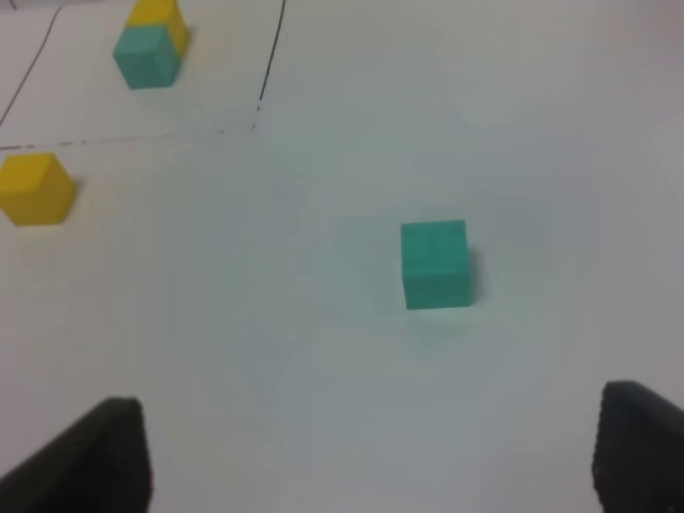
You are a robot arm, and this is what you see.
Which half of the picture (right or left) would you mask so that the yellow block near (36,187) disappears?
Answer: Left
If you stuck a marker halfway between the teal block near (435,259) and the yellow block near (36,187), which side of the marker would the teal block near (435,259) be on, right or left?
Answer: Right
